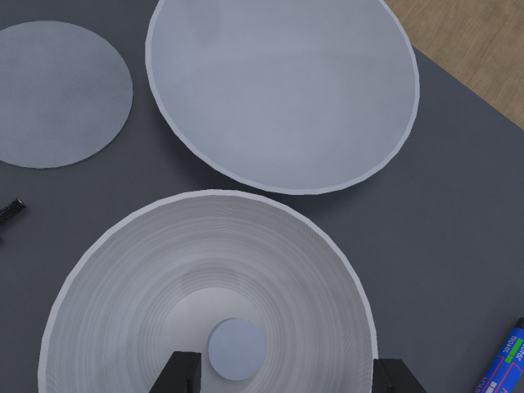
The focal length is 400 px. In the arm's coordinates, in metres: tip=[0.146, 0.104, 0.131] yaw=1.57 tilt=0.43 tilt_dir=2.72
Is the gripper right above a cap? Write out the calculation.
Cap: at (236, 348)
Where the gripper would land: (255, 354)
Offset right in the picture: about -0.011 m
Offset up in the picture: about 0.003 m
Picture right, in the arm's axes = (cos(yaw), sin(yaw)) = (cos(1.57), sin(1.57)) = (0.001, 1.000)
Picture up, in the arm's axes = (-sin(yaw), cos(yaw)) = (-1.000, 0.001)
Move = offset right * picture right + offset up * picture up = -0.011 * (0.001, 1.000) + 0.003 * (-1.000, 0.001) = (-0.003, -0.011) m
Goal = tip + move = (0.146, 0.104) + (-0.003, -0.011) = (0.143, 0.093) m
Distance to move = sqrt((-0.003)^2 + (-0.011)^2) = 0.011 m
Lined up (within 0.02 m)? 0.011 < 0.02, so yes
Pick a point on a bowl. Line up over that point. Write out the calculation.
Bowl: at (201, 285)
Where the gripper would land: (255, 354)
Offset right in the picture: about -0.031 m
Offset up in the picture: about 0.036 m
Picture right, in the arm's axes = (cos(yaw), sin(yaw)) = (cos(1.57), sin(1.57)) = (0.001, 1.000)
Picture up, in the arm's axes = (-sin(yaw), cos(yaw)) = (-1.000, 0.001)
Move = offset right * picture right + offset up * picture up = -0.031 * (0.001, 1.000) + 0.036 * (-1.000, 0.001) = (-0.036, -0.031) m
Goal = tip + move = (0.146, 0.104) + (-0.036, -0.031) = (0.110, 0.073) m
Distance to move = sqrt((-0.036)^2 + (-0.031)^2) = 0.048 m
Lined up before the move (within 0.02 m)? 0.048 >= 0.02, so no
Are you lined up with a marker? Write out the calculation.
Marker: at (505, 363)
Where the gripper would land: (255, 354)
Offset right in the picture: about 0.161 m
Offset up in the picture: about -0.004 m
Picture right, in the arm's axes = (cos(yaw), sin(yaw)) = (cos(1.57), sin(1.57)) = (0.001, 1.000)
Picture up, in the arm's axes = (-sin(yaw), cos(yaw)) = (-1.000, 0.001)
Move = offset right * picture right + offset up * picture up = 0.161 * (0.001, 1.000) + (-0.004) * (-1.000, 0.001) = (0.004, 0.161) m
Goal = tip + move = (0.146, 0.104) + (0.004, 0.161) = (0.150, 0.265) m
Distance to move = sqrt(0.004^2 + 0.161^2) = 0.161 m
Lined up (within 0.02 m)? 0.161 >= 0.02, so no
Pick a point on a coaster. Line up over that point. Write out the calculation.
Coaster: at (60, 95)
Where the gripper would land: (255, 354)
Offset right in the picture: about -0.129 m
Offset up in the picture: about 0.150 m
Picture right, in the arm's axes = (cos(yaw), sin(yaw)) = (cos(1.57), sin(1.57)) = (0.001, 1.000)
Picture up, in the arm's axes = (-sin(yaw), cos(yaw)) = (-1.000, 0.001)
Move = offset right * picture right + offset up * picture up = -0.129 * (0.001, 1.000) + 0.150 * (-1.000, 0.001) = (-0.150, -0.129) m
Goal = tip + move = (0.146, 0.104) + (-0.150, -0.129) = (-0.004, -0.025) m
Distance to move = sqrt((-0.150)^2 + (-0.129)^2) = 0.198 m
Lined up before the move (within 0.02 m)? 0.198 >= 0.02, so no
